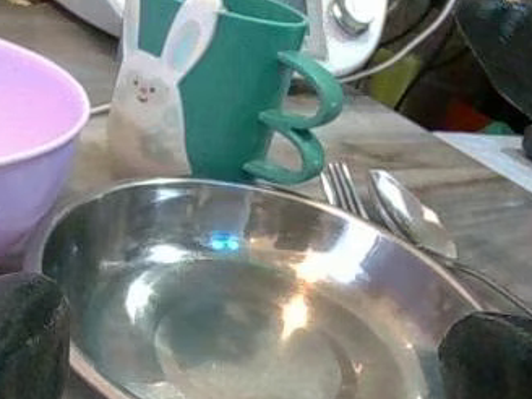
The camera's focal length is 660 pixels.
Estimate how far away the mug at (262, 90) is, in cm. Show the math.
Real size ≈ 9.7 cm
Opposite edges: (120, 71), (343, 102)
Size in pixels = √((343 - 120)² + (102 - 71)²) = 225 px
Depth = focal length · real size / size in pixels = 660 · 9.7 / 225 = 28.5 cm
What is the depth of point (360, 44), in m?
0.565
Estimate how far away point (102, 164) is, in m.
0.336
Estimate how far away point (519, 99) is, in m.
0.199
